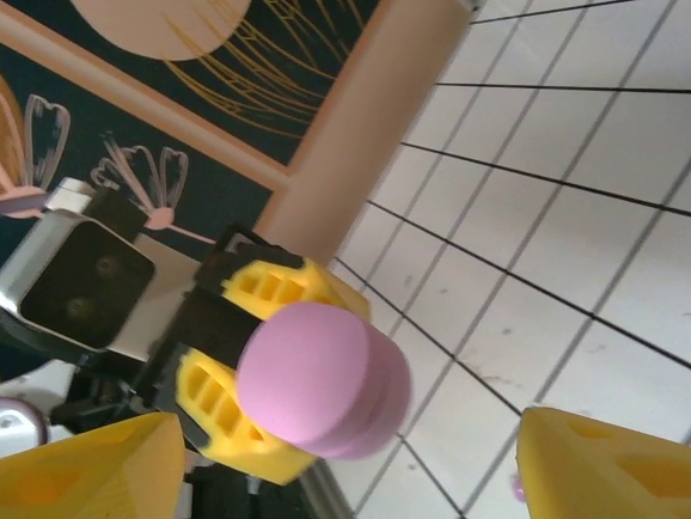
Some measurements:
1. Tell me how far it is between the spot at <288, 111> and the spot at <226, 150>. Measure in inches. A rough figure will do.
4
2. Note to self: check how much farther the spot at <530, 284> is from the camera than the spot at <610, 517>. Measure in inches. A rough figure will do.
15
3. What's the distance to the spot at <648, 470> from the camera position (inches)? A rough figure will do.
3
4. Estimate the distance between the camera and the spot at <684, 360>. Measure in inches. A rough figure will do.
13
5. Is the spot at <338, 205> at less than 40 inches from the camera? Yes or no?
Yes
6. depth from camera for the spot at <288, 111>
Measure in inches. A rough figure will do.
28
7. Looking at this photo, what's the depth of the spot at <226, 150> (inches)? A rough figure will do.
27
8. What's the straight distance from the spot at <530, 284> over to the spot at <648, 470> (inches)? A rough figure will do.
15
